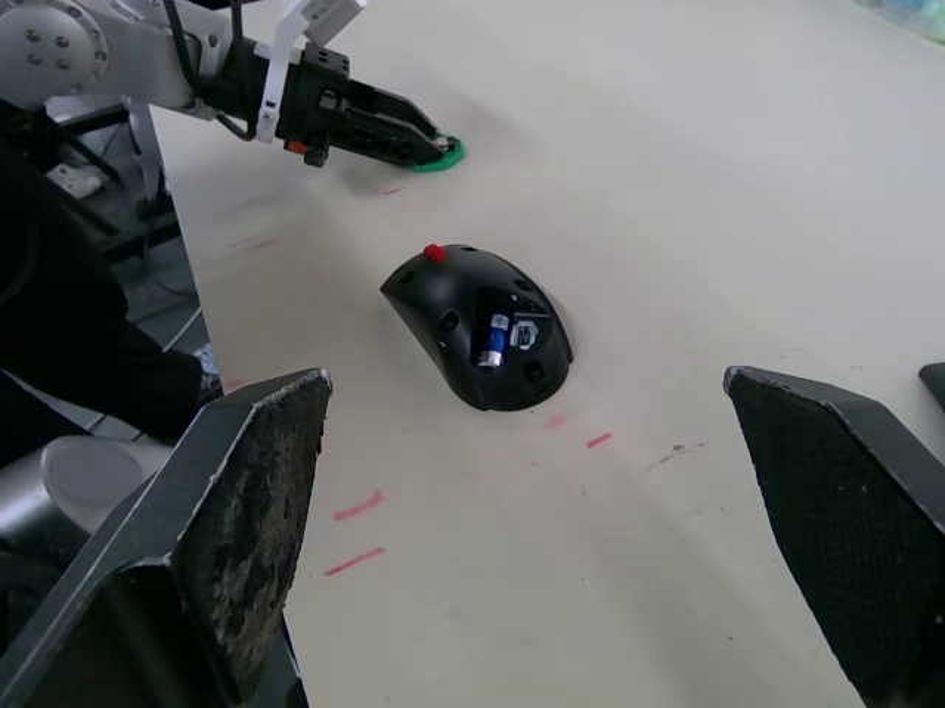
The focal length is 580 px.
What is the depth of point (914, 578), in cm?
6.0
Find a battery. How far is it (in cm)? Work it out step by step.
Position in the image: (493, 354)
Endpoints: (488, 367), (504, 315)
Size in pixels = √((504 - 488)² + (367 - 315)²) = 54 px
Actual size ≈ 2.4 cm
Depth = focal length × actual size / size in pixels = 580 × 2.4 / 54 = 25.8 cm
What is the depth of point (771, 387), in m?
0.088
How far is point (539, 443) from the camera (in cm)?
23.5
